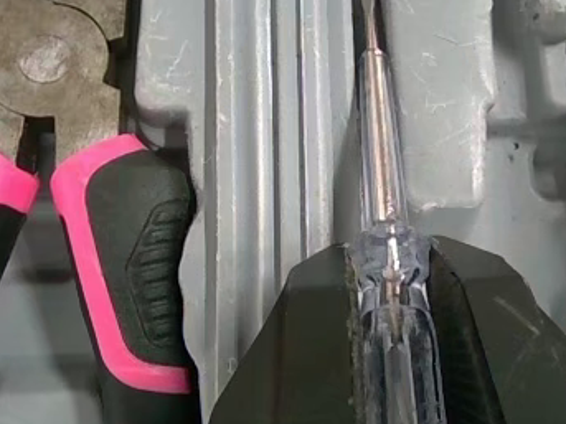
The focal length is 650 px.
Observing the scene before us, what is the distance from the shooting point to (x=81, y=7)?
119 mm

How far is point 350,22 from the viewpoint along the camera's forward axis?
0.123 meters

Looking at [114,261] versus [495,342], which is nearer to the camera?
[495,342]

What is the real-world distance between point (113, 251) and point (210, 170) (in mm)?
21

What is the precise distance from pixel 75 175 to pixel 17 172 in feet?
0.035

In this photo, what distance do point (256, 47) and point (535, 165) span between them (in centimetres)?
6.0

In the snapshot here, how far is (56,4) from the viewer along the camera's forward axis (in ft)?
0.390

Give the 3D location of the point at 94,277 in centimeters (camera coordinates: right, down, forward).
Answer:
(-3.0, 1.1, 10.6)

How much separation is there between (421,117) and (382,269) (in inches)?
1.39

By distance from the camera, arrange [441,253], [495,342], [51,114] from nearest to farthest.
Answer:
1. [495,342]
2. [441,253]
3. [51,114]

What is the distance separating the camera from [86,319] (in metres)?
0.108

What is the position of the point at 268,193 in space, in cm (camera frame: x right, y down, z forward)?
(-0.2, -0.3, 11.2)

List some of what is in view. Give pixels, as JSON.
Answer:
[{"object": "clear-handled screwdriver", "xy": [377, 132]}]

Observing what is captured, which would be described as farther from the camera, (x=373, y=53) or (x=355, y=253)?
(x=373, y=53)

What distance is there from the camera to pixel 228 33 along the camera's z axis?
0.117m

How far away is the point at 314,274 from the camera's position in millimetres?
91

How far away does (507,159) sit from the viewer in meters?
0.128

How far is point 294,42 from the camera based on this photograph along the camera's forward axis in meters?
0.117
